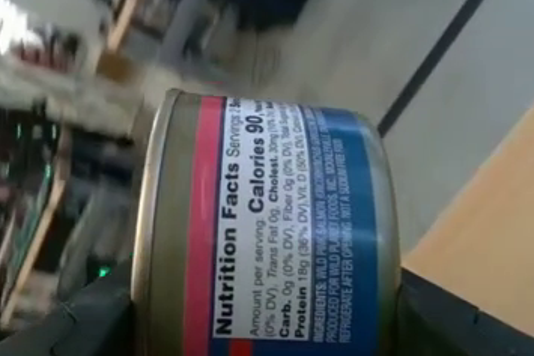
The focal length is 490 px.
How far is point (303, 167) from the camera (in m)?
0.09
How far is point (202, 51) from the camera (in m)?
2.97
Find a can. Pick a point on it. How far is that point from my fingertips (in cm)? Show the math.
Where the fingertips would meet: at (251, 277), depth ≈ 11.0 cm
Can: at (267, 268), depth ≈ 8.1 cm
Forward = object depth − fingertip depth = 8.1 − 11.0 = -2.9 cm
Right of the fingertips ≈ 0.0 cm
Down from the fingertips ≈ -0.6 cm
Straight-line distance = √(forward² + right² + down²) = √((-2.9)² + 0.0² + (-0.6)²) = 3.0 cm
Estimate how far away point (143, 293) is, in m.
0.08
